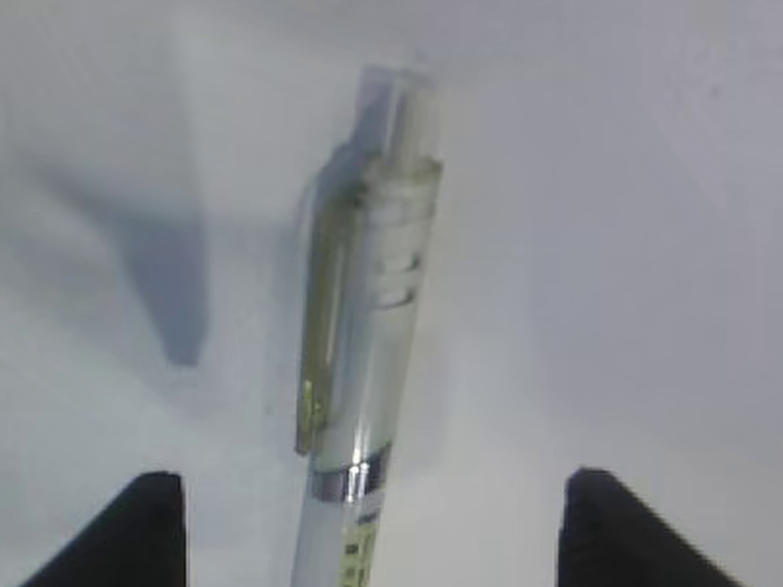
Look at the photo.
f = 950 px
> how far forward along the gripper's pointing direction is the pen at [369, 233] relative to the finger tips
about 1.7 centimeters
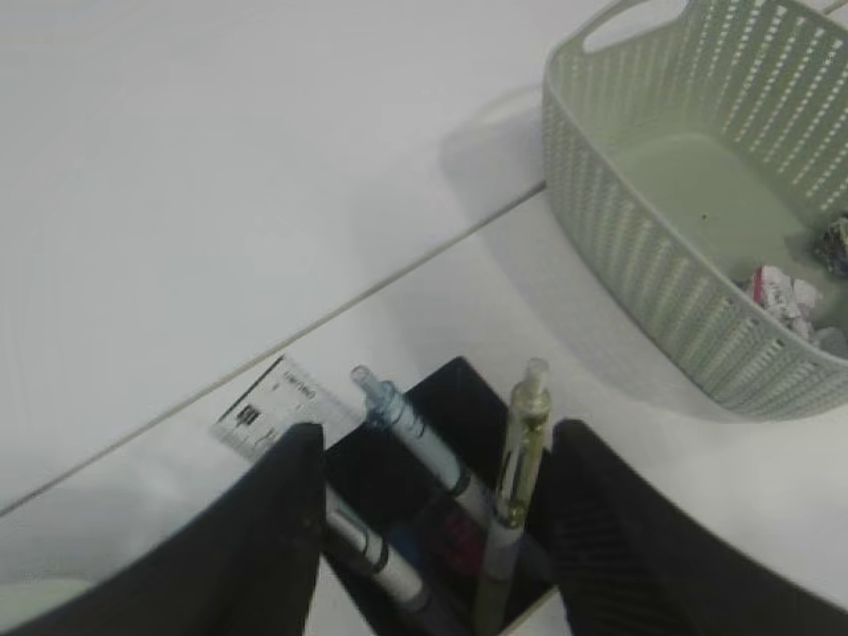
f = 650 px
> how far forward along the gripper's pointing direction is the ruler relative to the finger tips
about 5.9 centimeters
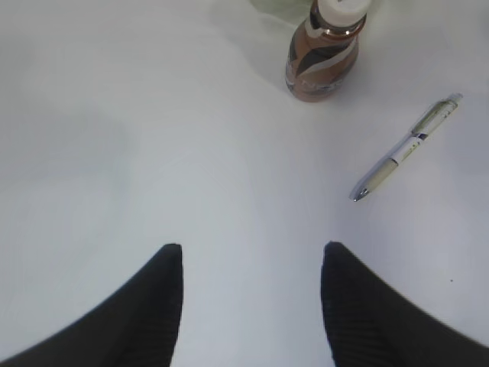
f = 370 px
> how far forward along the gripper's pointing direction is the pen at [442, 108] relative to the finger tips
about 27.0 centimeters
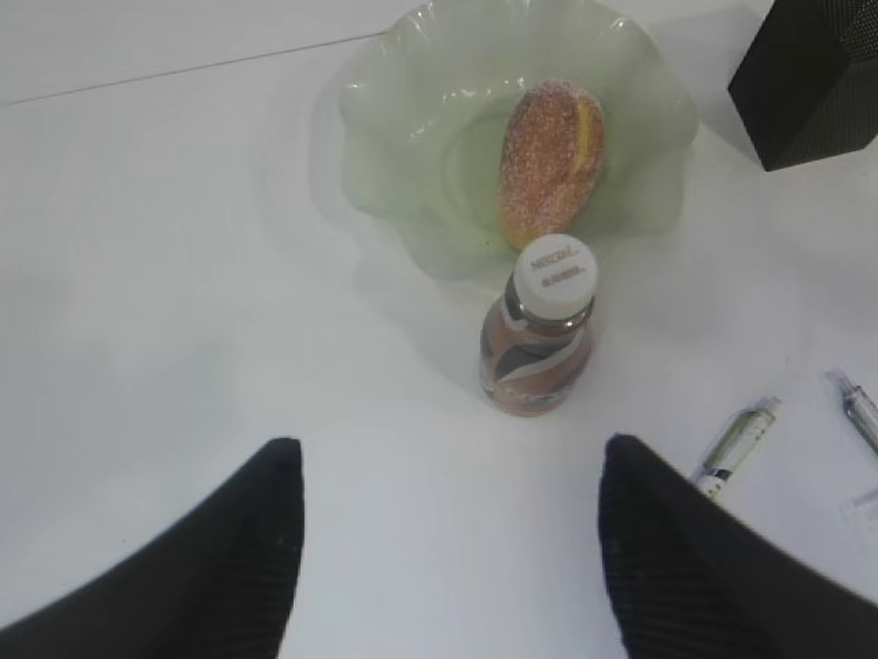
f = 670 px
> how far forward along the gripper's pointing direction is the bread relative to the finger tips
about 30.2 centimeters
